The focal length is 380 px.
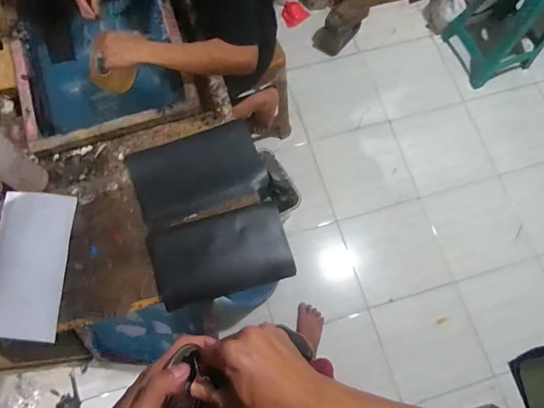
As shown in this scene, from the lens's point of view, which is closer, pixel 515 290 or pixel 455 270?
pixel 515 290

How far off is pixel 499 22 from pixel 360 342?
1723 mm

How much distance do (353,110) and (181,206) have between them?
1170mm

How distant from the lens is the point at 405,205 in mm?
1659

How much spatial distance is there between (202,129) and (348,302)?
94.3 centimetres

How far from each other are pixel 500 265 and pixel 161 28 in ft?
5.484

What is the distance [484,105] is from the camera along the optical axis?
1943 mm

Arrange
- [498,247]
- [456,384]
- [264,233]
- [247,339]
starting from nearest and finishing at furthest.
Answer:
[247,339]
[264,233]
[456,384]
[498,247]

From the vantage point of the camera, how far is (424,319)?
1.561 m

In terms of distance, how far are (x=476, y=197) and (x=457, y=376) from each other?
33.47 inches

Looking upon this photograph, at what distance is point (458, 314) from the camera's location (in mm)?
1559

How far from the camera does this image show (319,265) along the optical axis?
5.317 feet

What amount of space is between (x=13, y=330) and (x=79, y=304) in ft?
0.458

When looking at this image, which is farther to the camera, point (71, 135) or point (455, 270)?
point (455, 270)

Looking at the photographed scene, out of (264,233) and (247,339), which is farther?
(264,233)

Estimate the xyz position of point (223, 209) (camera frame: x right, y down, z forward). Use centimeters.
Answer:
(-12.7, 1.9, 100.1)

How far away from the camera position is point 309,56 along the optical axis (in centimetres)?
204.2

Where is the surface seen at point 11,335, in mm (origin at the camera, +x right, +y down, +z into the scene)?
(-579, 295, 819)

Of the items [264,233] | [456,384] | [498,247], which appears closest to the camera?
[264,233]

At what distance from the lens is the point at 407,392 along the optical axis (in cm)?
148.6

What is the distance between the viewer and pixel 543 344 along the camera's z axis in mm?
1552

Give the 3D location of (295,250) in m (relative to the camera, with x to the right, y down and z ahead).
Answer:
(0.103, 0.206, 1.612)

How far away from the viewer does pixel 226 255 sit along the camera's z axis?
939 mm
